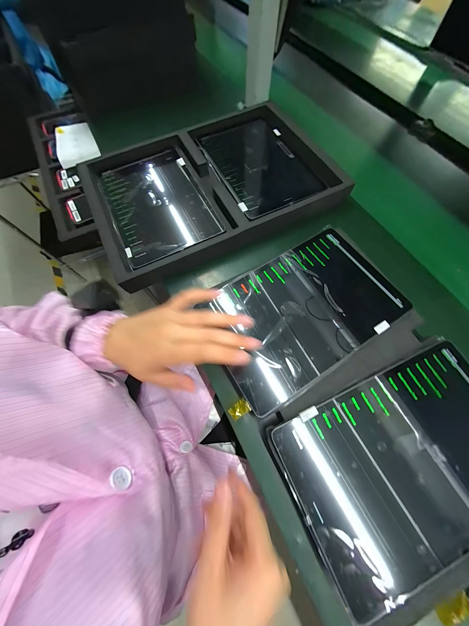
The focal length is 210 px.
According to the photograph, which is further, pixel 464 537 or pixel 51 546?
pixel 464 537

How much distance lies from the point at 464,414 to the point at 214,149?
0.655 m

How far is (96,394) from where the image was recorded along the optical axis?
207 mm

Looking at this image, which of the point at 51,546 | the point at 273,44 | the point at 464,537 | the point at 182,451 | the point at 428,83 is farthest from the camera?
the point at 428,83

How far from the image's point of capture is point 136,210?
368mm

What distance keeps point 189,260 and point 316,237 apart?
0.672ft

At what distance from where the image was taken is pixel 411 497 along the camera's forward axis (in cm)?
20.8

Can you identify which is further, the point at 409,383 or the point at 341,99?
the point at 341,99

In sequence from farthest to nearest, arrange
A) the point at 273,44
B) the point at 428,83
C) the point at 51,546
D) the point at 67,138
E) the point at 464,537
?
the point at 428,83
the point at 67,138
the point at 273,44
the point at 464,537
the point at 51,546

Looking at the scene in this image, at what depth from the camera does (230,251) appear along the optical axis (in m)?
0.360

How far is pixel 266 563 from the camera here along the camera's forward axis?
16.0 centimetres

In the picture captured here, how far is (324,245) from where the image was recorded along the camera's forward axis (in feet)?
1.045

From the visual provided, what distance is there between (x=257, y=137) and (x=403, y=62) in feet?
2.188

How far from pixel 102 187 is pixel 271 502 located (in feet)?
1.838

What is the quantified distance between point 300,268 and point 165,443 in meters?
0.326

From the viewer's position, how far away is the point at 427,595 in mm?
186

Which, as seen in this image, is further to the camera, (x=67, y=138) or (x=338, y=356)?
(x=67, y=138)

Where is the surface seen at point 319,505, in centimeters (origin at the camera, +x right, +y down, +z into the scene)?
(8.6, 19.4, 20.7)

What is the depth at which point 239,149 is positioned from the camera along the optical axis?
0.550m

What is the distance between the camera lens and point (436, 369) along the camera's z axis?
24.9 centimetres

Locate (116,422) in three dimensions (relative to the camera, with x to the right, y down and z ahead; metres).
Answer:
(-0.120, 0.111, 0.208)

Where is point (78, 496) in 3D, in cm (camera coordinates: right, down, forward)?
(-11.3, 13.3, 14.9)

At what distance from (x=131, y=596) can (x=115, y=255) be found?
1.188 feet
